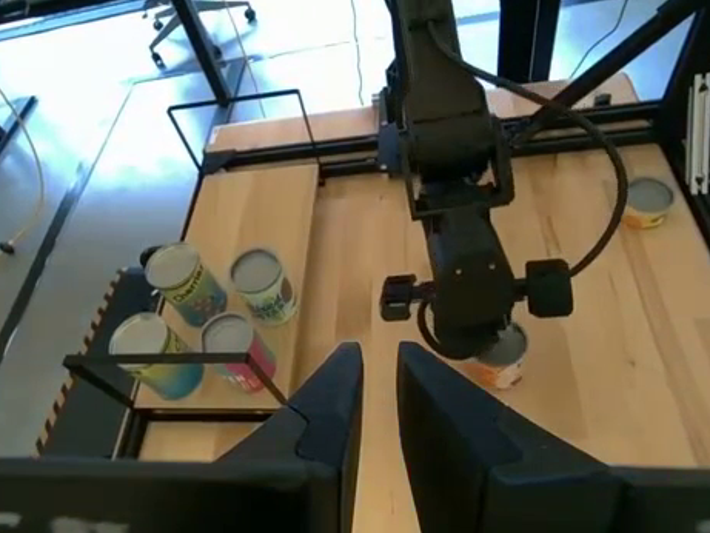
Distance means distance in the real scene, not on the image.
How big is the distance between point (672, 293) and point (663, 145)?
0.864 feet

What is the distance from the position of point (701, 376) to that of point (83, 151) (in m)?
2.71

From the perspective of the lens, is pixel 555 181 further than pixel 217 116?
No

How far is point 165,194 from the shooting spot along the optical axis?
2.17 meters

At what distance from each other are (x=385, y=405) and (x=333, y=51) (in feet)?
7.76

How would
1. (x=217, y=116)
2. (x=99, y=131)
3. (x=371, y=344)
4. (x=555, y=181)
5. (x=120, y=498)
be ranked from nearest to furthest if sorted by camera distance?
(x=120, y=498) → (x=371, y=344) → (x=555, y=181) → (x=217, y=116) → (x=99, y=131)

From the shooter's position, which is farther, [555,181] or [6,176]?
[6,176]

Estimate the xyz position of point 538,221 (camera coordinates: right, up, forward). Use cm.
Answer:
(25.7, 6.4, 71.6)

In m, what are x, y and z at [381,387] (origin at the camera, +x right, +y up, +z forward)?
(0.031, -0.147, 0.607)

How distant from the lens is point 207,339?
21.33 inches

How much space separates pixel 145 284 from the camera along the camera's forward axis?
1866 mm

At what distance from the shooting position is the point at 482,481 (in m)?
0.06

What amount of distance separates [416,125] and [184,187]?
1.98 meters

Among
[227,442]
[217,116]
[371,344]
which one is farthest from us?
[217,116]

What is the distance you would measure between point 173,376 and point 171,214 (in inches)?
66.07

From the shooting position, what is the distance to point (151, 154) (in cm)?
236.5

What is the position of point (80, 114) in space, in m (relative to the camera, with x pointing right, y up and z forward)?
(-1.526, 0.844, 2.693)

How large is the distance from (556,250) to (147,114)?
8.064ft

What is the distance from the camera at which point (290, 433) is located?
6.4 centimetres

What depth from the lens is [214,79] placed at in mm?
2320

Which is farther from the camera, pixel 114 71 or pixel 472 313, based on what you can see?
pixel 114 71

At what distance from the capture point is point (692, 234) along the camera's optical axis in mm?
665

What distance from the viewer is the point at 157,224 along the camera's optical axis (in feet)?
6.82
